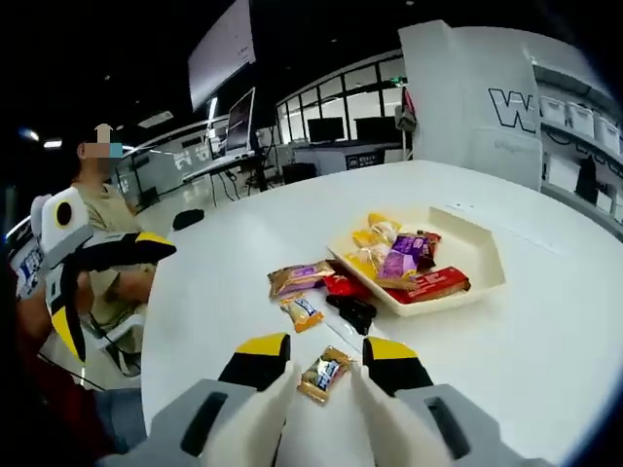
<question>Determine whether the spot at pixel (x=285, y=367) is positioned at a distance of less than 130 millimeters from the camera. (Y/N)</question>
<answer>Y</answer>
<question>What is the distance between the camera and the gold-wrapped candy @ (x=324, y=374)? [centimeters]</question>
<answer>13.0</answer>
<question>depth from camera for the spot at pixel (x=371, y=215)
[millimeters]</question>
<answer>302</answer>
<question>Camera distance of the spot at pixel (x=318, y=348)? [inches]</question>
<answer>6.1</answer>
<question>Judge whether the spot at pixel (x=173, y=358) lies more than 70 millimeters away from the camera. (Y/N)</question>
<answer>Y</answer>
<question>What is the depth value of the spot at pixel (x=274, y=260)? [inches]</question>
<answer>11.0</answer>
